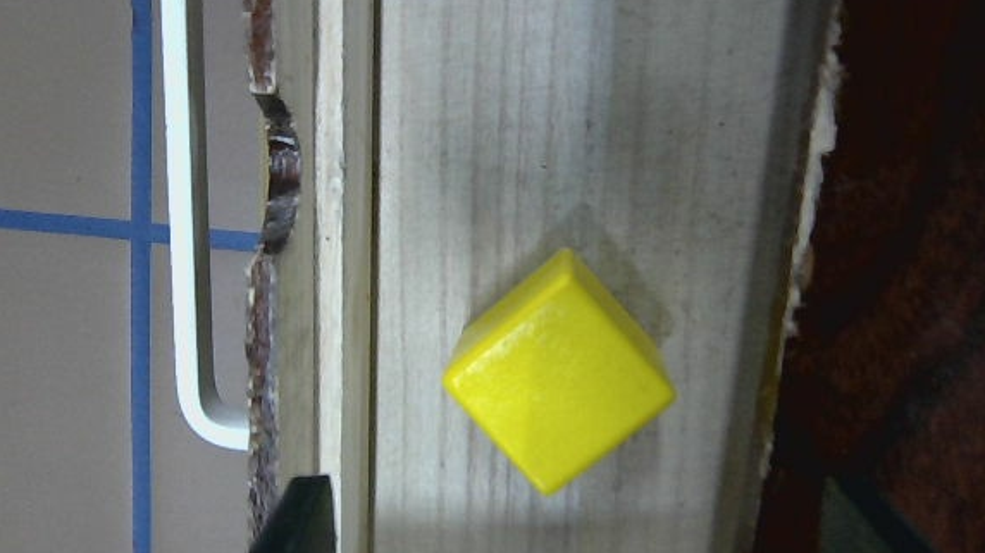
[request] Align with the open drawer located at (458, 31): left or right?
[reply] left
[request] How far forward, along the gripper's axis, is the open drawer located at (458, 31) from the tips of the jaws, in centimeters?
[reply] about 11.5 centimeters
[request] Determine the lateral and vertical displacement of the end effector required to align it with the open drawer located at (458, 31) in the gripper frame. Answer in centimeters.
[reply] left 2.9 centimeters / up 8.1 centimeters
